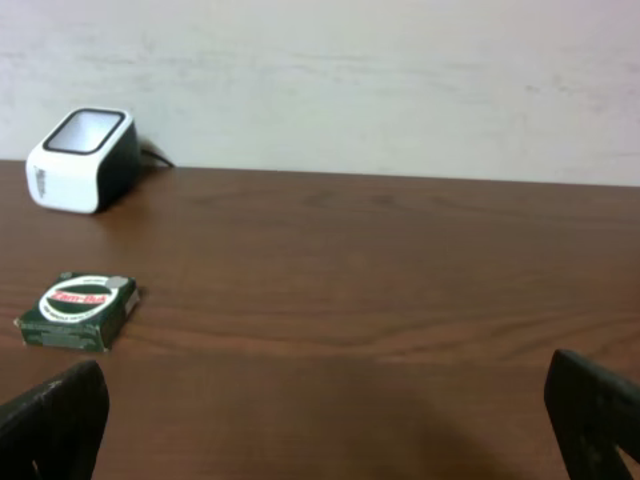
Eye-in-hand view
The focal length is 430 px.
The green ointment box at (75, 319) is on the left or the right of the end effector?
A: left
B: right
A: left
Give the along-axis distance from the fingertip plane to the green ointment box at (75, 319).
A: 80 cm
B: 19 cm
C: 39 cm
B: 19 cm
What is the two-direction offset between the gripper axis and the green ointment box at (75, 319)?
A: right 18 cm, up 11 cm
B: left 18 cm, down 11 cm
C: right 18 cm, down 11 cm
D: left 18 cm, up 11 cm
B: left 18 cm, down 11 cm
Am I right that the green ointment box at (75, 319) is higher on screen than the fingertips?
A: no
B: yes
B: yes
